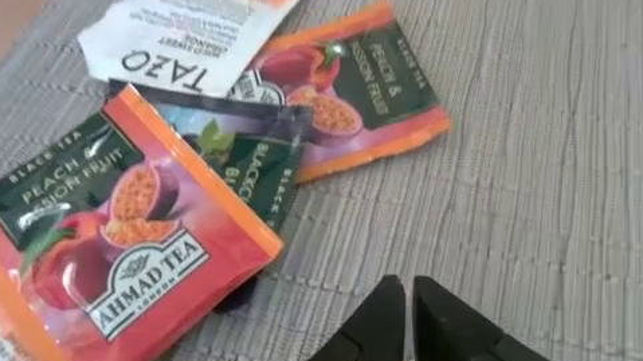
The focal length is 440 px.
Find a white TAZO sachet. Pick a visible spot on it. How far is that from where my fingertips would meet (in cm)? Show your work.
Where the fingertips would meet: pixel (405, 309), depth ≈ 10.9 cm
White TAZO sachet: pixel (173, 42), depth ≈ 15.7 cm
Ahead = object depth - fingertip depth = 15.7 - 10.9 = 4.8 cm
Right of the fingertips ≈ -7.9 cm
Down from the fingertips ≈ -8.9 cm
Total distance = √(ahead² + right² + down²) = √(4.8² + (-7.9)² + (-8.9)²) = 12.8 cm
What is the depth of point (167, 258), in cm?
11.4
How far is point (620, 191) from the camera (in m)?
0.127
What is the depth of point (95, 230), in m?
0.119
